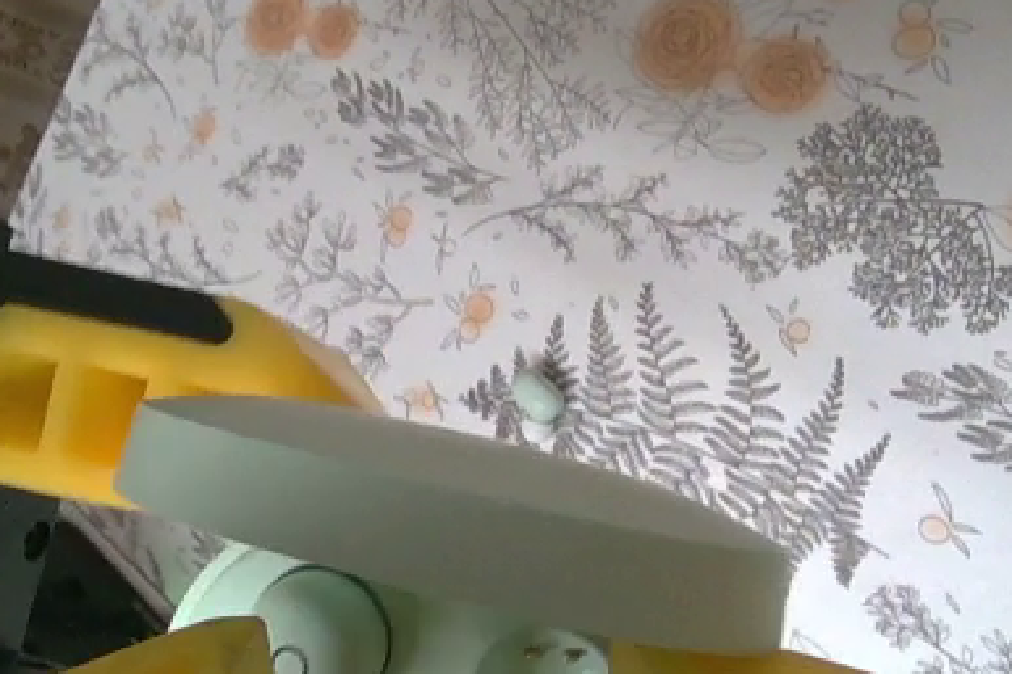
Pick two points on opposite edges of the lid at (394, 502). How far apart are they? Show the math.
True span: about 5.7 cm
Edge pixels: (132, 439), (785, 596)
Apparent span = sqrt((785 - 132)^2 + (596 - 439)^2) = 672 px
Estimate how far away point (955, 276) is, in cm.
31.7
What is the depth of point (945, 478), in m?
0.310
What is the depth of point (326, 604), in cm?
10.5
